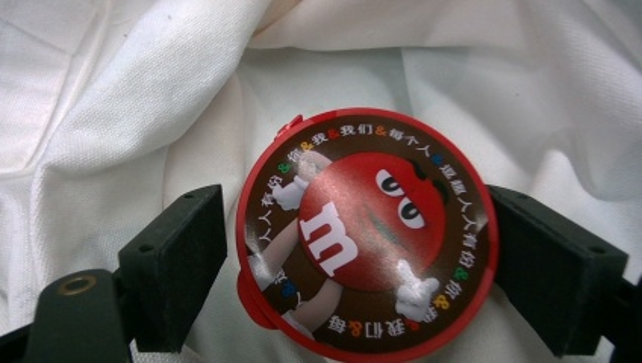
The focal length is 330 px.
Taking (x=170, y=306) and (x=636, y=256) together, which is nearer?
(x=170, y=306)

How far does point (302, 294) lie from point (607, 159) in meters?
0.11

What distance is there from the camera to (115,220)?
0.12 m

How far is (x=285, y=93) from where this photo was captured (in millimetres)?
176

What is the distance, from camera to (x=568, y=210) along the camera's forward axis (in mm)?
107

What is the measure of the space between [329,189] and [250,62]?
12.8 cm

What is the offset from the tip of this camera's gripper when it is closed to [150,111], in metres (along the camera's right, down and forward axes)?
(-0.068, -0.031, 0.001)

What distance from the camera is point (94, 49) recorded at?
0.15 metres

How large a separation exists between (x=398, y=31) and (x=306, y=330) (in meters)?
0.14

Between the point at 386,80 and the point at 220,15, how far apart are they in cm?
9.2

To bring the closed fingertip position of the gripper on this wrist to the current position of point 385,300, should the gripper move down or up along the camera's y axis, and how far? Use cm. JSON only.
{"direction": "down", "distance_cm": 1.9}

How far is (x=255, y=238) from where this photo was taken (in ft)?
0.25

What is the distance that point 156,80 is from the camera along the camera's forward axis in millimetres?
113

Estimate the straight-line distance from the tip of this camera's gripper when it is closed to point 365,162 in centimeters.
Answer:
3.2

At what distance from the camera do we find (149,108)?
113 millimetres

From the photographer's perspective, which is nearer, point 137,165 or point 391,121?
point 391,121

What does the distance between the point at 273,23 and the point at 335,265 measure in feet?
0.40

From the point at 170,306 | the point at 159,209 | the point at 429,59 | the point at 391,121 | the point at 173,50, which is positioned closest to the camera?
the point at 170,306

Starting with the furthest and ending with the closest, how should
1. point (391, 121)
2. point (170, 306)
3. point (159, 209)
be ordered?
point (159, 209) > point (391, 121) > point (170, 306)

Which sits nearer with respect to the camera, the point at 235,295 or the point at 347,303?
the point at 347,303

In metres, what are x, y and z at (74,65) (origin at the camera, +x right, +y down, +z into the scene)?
(-0.111, -0.052, 0.148)

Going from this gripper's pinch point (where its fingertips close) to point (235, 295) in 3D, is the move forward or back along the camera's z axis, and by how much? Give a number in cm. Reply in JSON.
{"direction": "forward", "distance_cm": 2.1}

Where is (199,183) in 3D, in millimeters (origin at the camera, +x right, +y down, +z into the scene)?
(-54, 1, 147)

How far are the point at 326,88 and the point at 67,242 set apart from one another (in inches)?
5.17

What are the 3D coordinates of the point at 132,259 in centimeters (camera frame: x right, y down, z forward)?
(-3.6, 1.5, 6.2)

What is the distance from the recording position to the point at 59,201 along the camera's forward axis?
4.16 inches

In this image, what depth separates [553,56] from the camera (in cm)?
11.6
